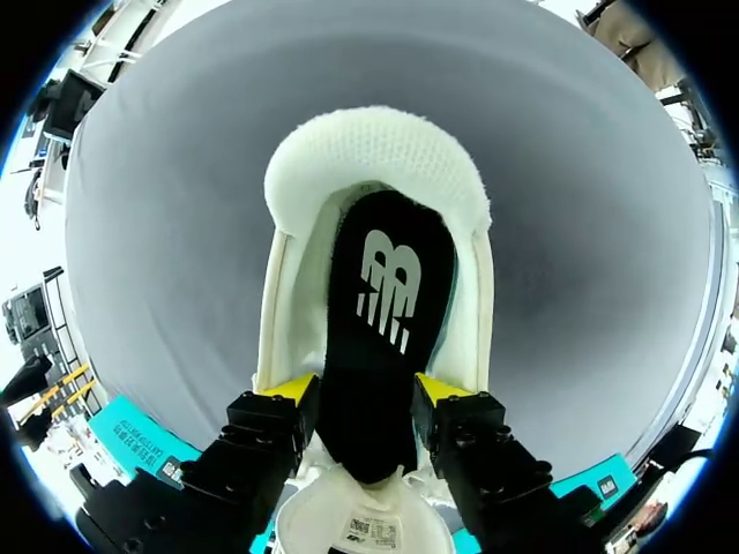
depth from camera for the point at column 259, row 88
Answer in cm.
13.0 cm.
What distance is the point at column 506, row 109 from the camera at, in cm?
11.7 cm.
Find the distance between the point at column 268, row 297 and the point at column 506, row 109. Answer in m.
0.188 m.
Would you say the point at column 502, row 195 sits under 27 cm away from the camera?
Yes.
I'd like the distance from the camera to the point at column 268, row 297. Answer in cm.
8.9 cm.
